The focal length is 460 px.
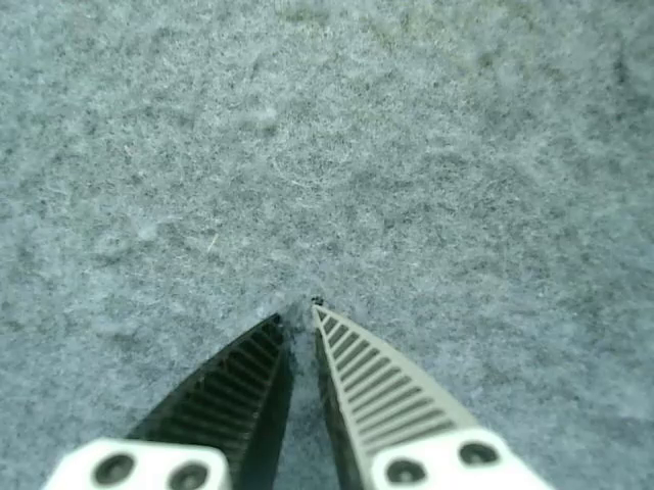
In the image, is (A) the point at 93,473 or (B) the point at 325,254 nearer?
(A) the point at 93,473

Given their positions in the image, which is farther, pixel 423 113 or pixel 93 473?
pixel 423 113

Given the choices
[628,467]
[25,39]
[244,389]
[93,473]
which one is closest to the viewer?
[93,473]

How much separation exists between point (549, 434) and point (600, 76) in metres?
0.10

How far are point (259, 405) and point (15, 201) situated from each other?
10.6 centimetres

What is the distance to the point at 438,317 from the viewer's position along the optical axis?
0.429 ft

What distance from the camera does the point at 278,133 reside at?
0.453 ft

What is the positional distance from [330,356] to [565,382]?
69 millimetres

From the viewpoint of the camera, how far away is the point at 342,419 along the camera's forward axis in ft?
0.29

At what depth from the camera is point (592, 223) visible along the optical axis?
130 millimetres

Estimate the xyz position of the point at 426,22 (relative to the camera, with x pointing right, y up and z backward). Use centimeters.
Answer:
(3.0, 6.5, -13.7)

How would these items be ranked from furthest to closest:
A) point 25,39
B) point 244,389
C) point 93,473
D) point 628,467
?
point 25,39
point 628,467
point 244,389
point 93,473

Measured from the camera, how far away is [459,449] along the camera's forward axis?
0.07m

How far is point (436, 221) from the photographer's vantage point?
133 mm

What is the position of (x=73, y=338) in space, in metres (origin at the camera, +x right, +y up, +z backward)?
(-0.075, -0.028, -0.138)

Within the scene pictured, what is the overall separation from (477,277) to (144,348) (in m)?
0.10

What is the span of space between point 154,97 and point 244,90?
0.092ft

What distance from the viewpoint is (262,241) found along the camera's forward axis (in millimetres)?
136

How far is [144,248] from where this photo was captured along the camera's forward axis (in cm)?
13.9

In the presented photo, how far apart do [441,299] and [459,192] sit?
0.03m

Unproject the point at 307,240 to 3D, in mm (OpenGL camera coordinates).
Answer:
(-6, 1, -135)

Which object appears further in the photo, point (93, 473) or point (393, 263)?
point (393, 263)

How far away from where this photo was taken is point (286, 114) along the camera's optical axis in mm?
138
